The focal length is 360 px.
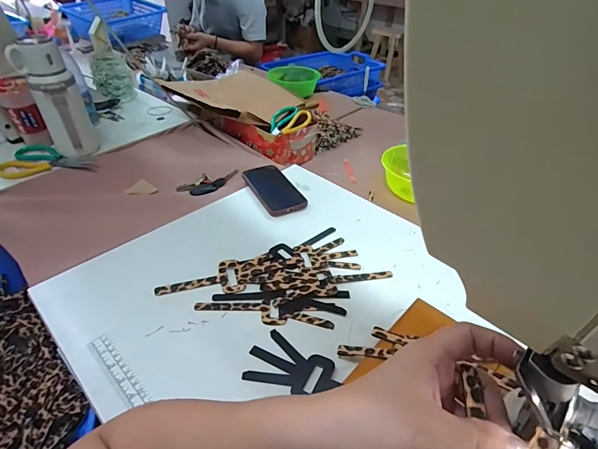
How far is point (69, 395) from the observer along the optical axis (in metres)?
0.65

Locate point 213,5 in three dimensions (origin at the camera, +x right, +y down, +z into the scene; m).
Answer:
(-0.400, -1.010, 1.724)

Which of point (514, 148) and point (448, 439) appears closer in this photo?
point (514, 148)

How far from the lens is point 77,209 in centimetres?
69.4

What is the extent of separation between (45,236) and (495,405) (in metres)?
0.77

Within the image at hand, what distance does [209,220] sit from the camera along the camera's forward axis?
0.62m

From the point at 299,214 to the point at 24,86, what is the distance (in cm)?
61.4

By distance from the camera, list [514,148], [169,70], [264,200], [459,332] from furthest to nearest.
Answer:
[169,70] > [264,200] > [459,332] > [514,148]

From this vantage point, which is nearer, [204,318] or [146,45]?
[204,318]

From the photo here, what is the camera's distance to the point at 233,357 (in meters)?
0.42

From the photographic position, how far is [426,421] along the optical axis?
0.18 metres

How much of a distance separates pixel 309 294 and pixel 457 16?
43.0cm

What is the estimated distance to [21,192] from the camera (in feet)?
2.24

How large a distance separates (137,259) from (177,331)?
159 millimetres

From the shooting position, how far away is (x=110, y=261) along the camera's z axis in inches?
20.70

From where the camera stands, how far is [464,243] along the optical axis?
0.13 m

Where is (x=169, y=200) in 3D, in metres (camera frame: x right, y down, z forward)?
(-0.256, -0.046, 0.709)

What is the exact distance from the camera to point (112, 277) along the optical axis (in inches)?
19.78

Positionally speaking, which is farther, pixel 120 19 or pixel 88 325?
pixel 120 19

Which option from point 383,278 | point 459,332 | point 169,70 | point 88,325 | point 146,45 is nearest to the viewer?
point 459,332

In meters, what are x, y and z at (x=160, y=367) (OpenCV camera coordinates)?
(-0.161, 0.167, 0.406)

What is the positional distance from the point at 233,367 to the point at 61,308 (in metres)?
0.25

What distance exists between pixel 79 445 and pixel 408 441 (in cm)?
25.2
